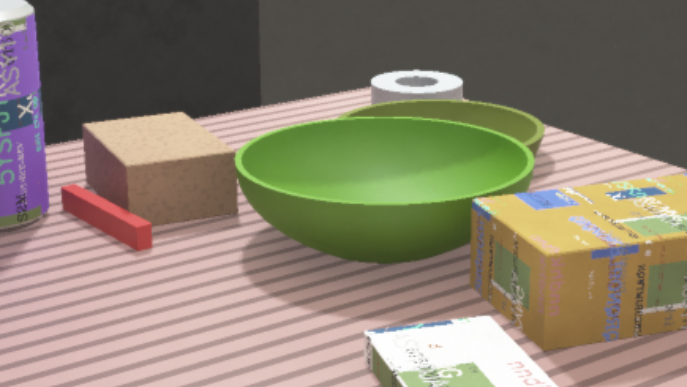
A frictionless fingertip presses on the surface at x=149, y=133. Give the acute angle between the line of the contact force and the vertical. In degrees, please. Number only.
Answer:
0
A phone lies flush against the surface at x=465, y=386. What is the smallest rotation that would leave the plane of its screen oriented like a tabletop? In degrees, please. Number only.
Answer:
0
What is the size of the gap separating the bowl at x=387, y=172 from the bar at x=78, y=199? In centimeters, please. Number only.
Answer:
5.1
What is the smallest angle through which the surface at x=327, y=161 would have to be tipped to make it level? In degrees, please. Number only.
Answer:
53
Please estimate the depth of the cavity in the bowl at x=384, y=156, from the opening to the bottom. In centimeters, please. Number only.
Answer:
4.4
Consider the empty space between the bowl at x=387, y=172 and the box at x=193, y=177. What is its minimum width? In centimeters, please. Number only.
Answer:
1.3
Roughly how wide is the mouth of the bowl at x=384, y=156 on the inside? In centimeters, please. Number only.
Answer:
15.2
